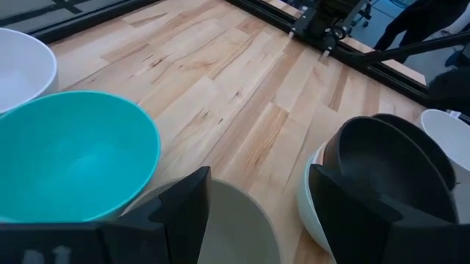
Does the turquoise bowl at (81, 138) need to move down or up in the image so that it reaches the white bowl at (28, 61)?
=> up
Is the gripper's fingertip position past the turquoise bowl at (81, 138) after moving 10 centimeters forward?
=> no
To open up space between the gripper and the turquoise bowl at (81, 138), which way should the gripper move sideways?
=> right
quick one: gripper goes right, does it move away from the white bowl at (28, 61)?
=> yes
